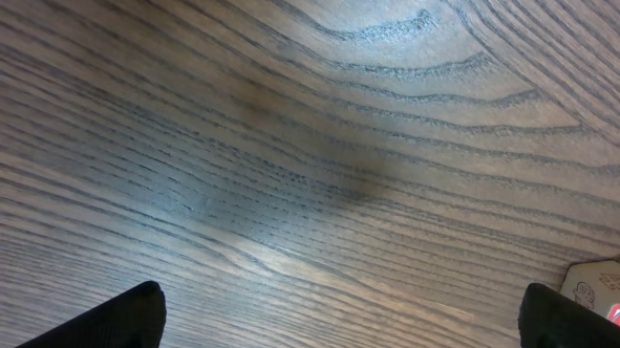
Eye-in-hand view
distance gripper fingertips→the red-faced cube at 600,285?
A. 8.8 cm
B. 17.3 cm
B
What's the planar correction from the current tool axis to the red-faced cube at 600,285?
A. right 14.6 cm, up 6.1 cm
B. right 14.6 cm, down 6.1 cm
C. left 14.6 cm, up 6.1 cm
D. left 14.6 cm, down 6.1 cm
B
